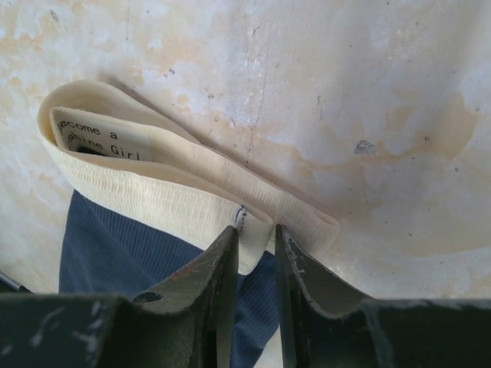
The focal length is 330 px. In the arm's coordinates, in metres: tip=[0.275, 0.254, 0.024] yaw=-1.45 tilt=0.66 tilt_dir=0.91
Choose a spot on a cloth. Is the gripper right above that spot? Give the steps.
Cloth: at (122, 256)
Spot straight below the gripper: (256, 231)
Gap right in the image: about -0.099 m
Gap up in the image: about -0.048 m
Image right, in the arm's axes = (cos(yaw), sin(yaw)) = (cos(-1.45), sin(-1.45)) = (0.121, -0.993)
Image up, in the arm's axes = (-sin(yaw), cos(yaw)) = (0.993, 0.121)
Move = gap right * image right + gap up * image up = -0.099 * (0.121, -0.993) + (-0.048) * (0.993, 0.121) = (-0.060, 0.092) m
Target = tip + move = (0.275, 0.254) + (-0.060, 0.092) = (0.215, 0.346) m
Length of the move = sqrt((-0.060)^2 + 0.092^2) = 0.110 m
Lined up (within 0.02 m)? 0.110 >= 0.02, so no
